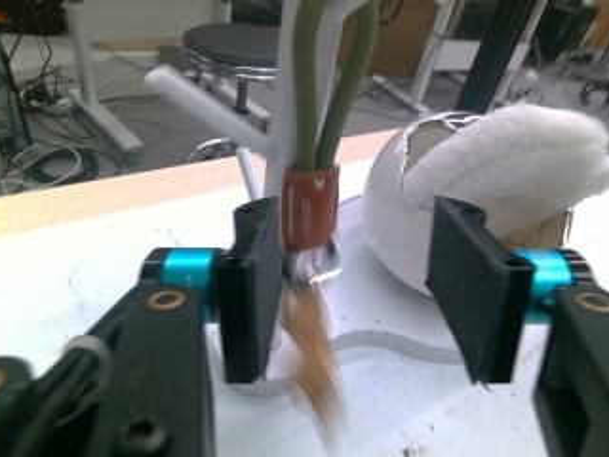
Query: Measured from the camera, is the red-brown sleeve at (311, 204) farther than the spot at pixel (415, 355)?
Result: no
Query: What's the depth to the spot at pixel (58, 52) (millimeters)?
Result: Roughly 1957 millimeters.
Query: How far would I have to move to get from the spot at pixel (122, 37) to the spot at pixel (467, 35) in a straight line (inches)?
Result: Roughly 67.1 inches.
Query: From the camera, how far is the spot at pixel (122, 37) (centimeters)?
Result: 151.0 centimeters, roughly.
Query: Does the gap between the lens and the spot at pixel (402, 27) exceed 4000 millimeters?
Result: no
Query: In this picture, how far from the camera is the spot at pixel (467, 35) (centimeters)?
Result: Approximately 216.6 centimeters.
